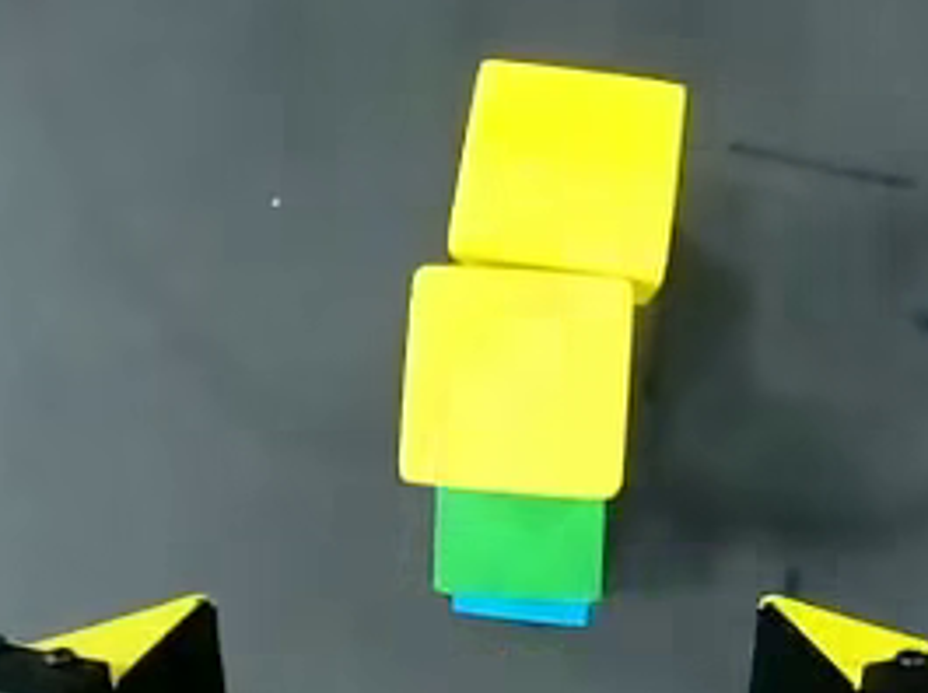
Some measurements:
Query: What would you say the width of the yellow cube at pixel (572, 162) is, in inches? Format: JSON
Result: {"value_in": 1.2}
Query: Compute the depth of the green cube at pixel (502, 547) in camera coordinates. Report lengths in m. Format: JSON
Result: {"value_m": 0.127}
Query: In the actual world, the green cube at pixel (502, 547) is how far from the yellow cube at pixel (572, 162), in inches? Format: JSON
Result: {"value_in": 2.6}
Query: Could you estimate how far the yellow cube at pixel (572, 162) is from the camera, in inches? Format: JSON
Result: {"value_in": 4.0}
